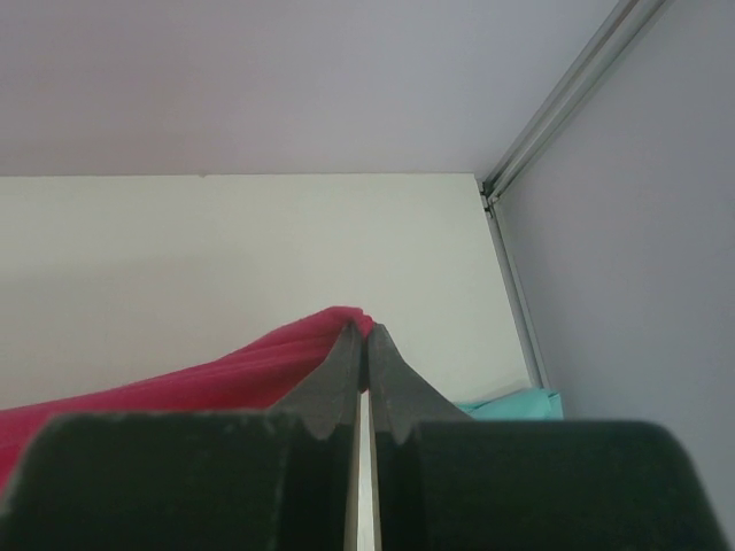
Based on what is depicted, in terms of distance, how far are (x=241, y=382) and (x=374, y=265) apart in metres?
0.444

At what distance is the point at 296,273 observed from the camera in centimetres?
57.4

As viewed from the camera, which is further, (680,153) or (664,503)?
(680,153)

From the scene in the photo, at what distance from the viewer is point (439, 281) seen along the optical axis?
2.009ft

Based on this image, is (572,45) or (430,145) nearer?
(572,45)

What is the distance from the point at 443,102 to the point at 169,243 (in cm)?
37.8

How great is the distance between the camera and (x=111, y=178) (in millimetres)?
572

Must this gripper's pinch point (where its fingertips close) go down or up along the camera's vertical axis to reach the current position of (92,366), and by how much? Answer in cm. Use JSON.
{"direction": "down", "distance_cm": 7.5}

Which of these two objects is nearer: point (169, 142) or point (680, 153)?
point (680, 153)

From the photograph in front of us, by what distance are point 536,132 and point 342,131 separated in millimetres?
257

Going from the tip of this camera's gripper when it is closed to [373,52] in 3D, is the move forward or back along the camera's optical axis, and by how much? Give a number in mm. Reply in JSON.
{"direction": "forward", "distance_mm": 303}

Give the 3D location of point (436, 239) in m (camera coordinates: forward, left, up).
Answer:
(0.638, -0.097, 0.060)

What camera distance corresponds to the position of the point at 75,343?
0.489 meters

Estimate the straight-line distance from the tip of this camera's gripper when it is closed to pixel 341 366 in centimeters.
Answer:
4.6

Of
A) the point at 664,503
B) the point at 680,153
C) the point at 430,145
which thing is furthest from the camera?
the point at 430,145

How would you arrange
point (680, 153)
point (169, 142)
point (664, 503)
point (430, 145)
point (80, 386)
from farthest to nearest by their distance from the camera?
point (430, 145)
point (169, 142)
point (80, 386)
point (680, 153)
point (664, 503)

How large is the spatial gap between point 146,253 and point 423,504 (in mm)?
583

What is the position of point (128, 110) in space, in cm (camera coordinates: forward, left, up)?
(47.7, 25.9, 18.3)

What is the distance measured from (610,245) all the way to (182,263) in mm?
506

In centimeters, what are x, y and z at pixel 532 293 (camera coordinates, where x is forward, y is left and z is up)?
(65.6, -24.0, -1.7)

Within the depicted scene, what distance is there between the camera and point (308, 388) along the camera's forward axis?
91 millimetres

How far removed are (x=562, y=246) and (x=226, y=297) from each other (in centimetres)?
43.3

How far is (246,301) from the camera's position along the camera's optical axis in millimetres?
548

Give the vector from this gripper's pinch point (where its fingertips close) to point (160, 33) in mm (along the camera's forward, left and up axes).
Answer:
(248, 186, 239)

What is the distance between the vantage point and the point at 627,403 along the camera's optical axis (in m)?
0.499

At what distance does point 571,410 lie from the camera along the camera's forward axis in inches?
23.31

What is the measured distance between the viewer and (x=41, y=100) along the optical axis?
0.447 metres
